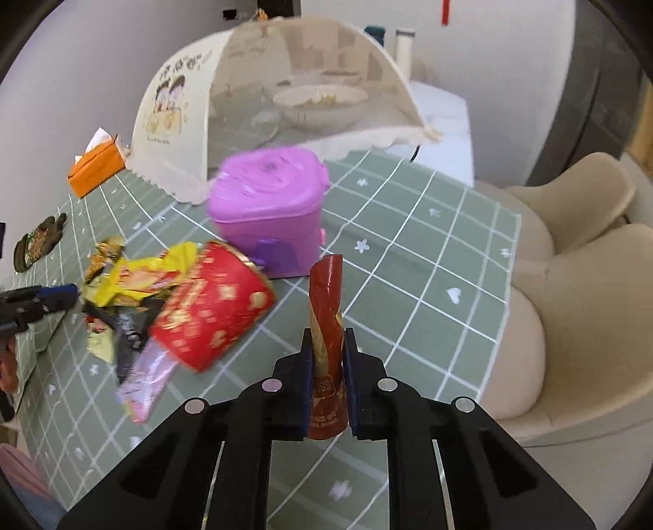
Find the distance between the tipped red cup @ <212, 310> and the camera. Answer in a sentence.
The tipped red cup @ <212, 310> lies at roughly 14.9 centimeters from the camera.
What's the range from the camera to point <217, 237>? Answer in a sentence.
Point <217, 237> lies at roughly 26.0 centimeters from the camera.
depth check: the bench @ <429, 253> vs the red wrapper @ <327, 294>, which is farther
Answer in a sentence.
Between the red wrapper @ <327, 294> and the bench @ <429, 253>, the one that lies farther from the camera is the bench.
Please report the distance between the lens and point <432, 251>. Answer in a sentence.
Looking through the camera, point <432, 251> is about 24.0 centimeters away.
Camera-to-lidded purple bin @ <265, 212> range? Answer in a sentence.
Looking through the camera, the lidded purple bin @ <265, 212> is about 15.1 centimeters away.
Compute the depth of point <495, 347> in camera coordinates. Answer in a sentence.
Judging by eye, point <495, 347> is 18.1 centimeters from the camera.
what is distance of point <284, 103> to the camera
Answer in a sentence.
In camera coordinates, point <284, 103> has a depth of 37.1 centimeters.
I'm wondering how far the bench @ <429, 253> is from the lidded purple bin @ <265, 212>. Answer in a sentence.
The 3D distance between the lidded purple bin @ <265, 212> and the bench @ <429, 253> comes to 16.7 centimeters.
